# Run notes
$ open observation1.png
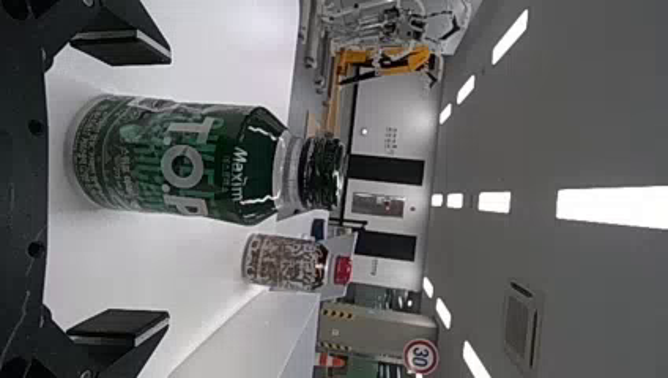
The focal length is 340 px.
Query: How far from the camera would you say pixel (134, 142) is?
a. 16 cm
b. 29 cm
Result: a
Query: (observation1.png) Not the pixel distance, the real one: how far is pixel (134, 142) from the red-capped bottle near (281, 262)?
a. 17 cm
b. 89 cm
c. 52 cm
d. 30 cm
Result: d
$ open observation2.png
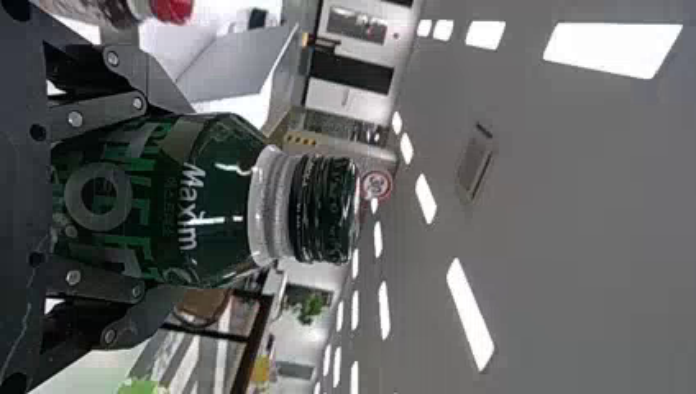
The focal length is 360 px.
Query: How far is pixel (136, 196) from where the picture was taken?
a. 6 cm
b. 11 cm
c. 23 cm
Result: b
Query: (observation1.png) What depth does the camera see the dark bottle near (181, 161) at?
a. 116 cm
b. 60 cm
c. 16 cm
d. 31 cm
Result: c
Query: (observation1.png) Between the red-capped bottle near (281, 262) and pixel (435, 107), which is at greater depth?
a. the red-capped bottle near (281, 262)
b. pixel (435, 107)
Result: b
